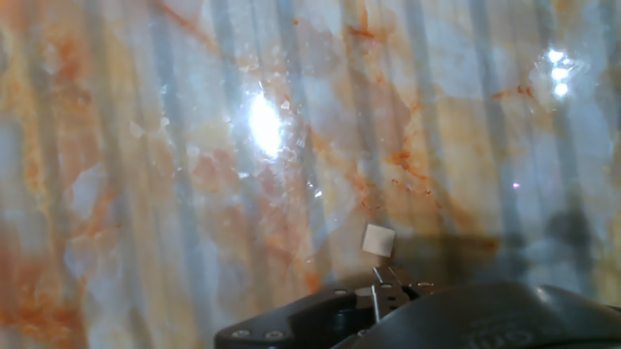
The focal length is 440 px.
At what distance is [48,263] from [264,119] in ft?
0.606

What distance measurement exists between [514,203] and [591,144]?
0.223 ft

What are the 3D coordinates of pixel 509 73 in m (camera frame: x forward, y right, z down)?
(0.312, 0.137, -0.073)

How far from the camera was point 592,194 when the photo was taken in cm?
31.2

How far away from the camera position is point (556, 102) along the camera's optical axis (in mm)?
312

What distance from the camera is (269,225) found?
1.027ft

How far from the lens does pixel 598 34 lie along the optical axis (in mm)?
312

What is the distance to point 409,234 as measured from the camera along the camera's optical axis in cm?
31.2

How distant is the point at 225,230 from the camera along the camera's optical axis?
31.3 centimetres

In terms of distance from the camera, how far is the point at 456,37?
313 mm

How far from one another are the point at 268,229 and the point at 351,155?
0.261ft

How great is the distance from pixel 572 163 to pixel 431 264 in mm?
123

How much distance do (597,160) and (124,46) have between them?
345mm

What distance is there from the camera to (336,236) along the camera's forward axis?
31.3cm

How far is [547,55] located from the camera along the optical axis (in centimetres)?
31.2

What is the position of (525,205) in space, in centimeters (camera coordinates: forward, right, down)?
(31.2, 14.8, 2.0)

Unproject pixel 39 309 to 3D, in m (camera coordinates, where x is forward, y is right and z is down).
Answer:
(0.313, -0.198, 0.095)

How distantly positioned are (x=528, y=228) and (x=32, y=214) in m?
0.352
